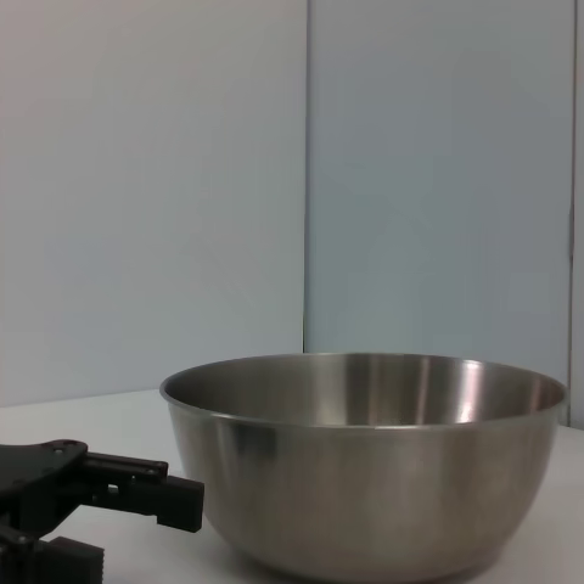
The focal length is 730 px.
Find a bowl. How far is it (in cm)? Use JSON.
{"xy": [346, 467], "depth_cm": 32.1}
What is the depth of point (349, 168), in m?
0.959
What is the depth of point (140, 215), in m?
0.897
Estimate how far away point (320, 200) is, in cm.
101.2
